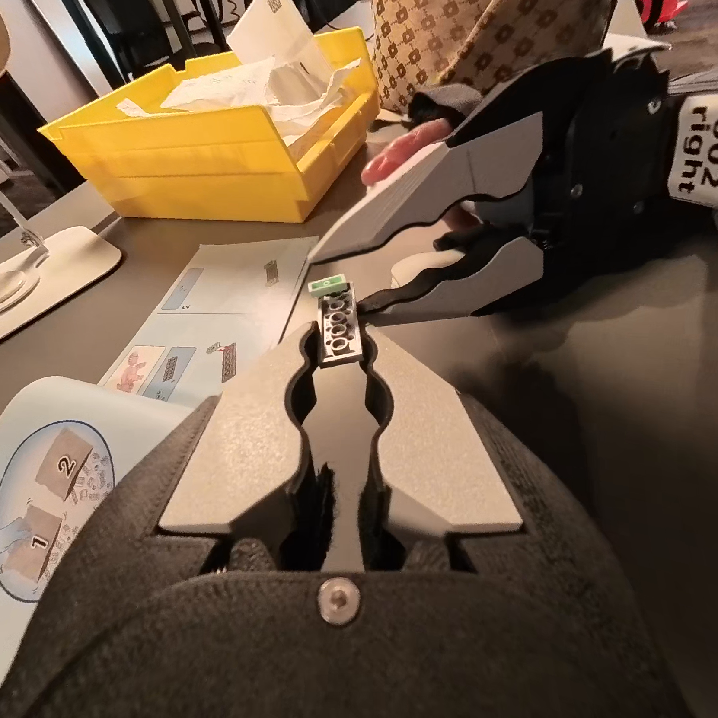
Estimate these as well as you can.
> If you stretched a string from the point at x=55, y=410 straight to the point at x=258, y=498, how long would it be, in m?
Approx. 0.192 m.
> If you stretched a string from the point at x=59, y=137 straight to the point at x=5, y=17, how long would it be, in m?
Approx. 5.124 m.
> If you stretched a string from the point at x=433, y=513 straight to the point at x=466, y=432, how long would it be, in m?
Approx. 0.025 m.
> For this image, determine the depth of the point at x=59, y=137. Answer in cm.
Approx. 34.6 cm.
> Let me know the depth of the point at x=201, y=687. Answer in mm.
Approx. 41 mm.
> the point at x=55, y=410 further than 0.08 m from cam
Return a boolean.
True
